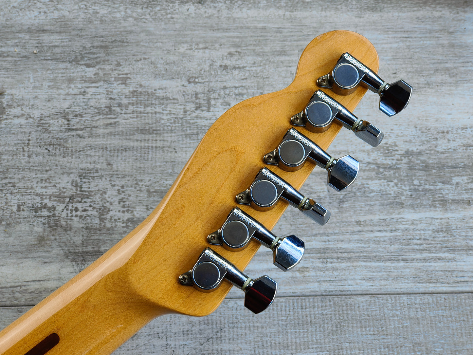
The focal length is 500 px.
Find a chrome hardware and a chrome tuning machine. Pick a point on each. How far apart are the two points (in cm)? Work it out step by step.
Chrome hardware: at (368, 80), depth ≈ 26.5 cm
Chrome tuning machine: at (255, 230), depth ≈ 25.4 cm
Offset in the image plane ≈ 9.9 cm
Depth offset = 26.5 − 25.4 = 1.1 cm
Straight-line distance = √(offset in the image plane² + depth offset²) = √(9.9² + 1.1²) = 10.0 cm
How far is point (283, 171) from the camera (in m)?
0.268
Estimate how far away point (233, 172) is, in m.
0.266
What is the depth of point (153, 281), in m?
0.254
